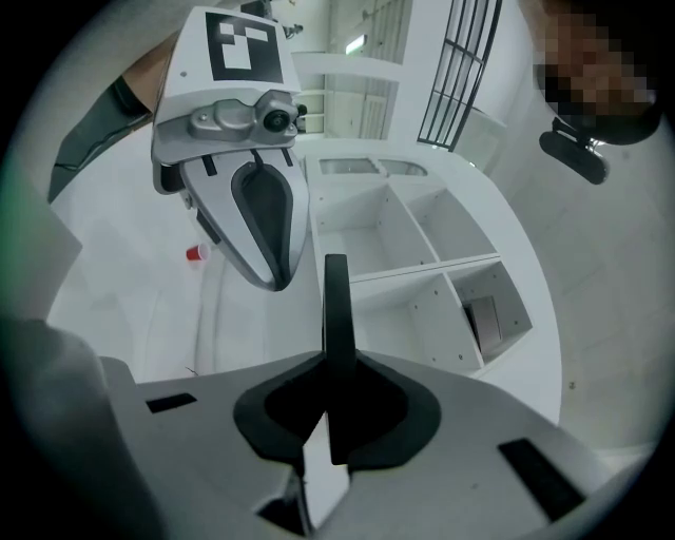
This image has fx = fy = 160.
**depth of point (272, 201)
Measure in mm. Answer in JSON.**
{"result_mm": 122}

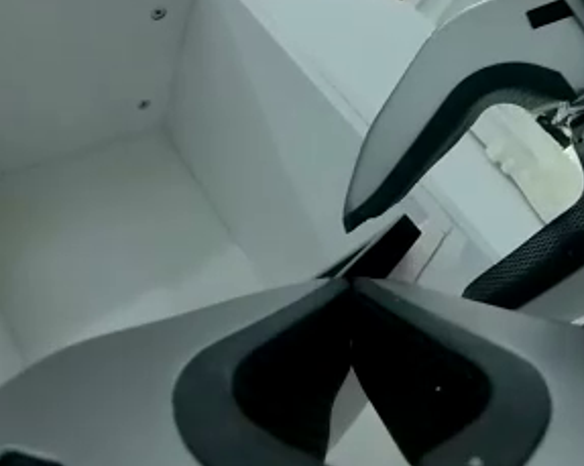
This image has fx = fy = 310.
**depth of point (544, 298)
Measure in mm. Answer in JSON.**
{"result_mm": 85}

